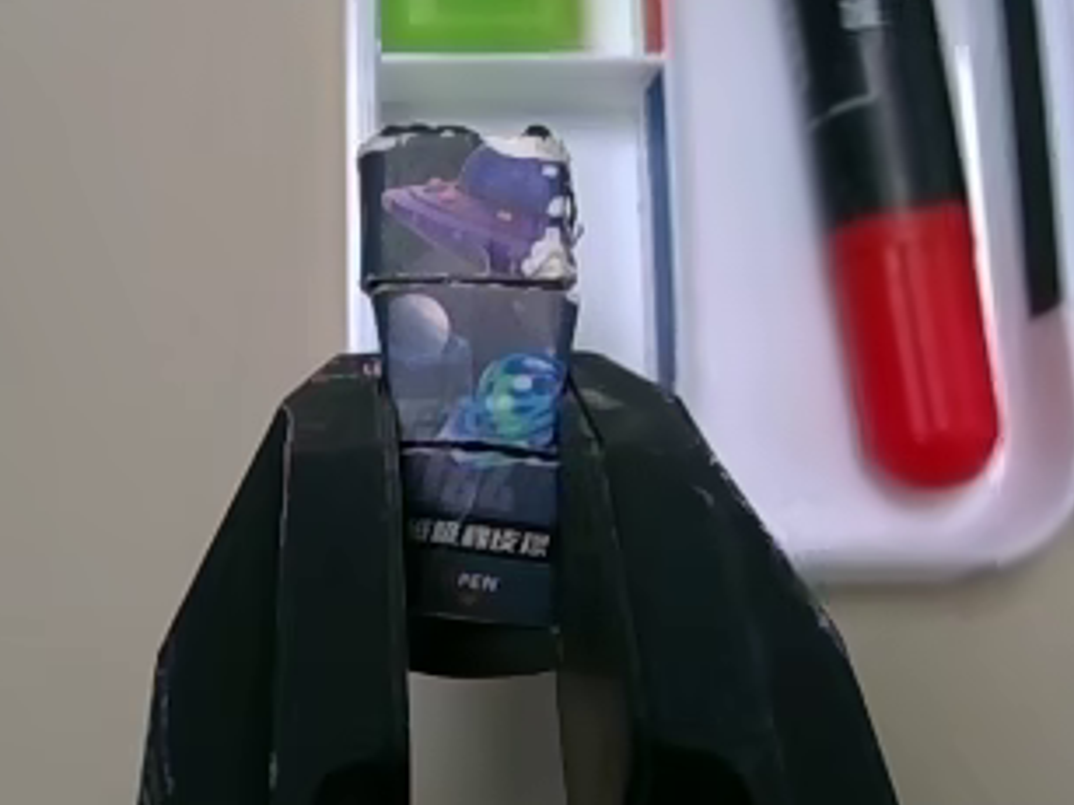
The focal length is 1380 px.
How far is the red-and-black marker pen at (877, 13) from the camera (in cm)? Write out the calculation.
Real size ≈ 1.6 cm
Edges: (798, 27), (933, 4)
Size in pixels = sqrt((933 - 798)^2 + (27 - 4)^2) = 137 px
Distance = focal length * real size / size in pixels = 1380 * 1.6 / 137 = 16.1 cm
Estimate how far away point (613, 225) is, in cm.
17.4
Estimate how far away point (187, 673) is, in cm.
8.7
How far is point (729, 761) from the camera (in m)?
0.08
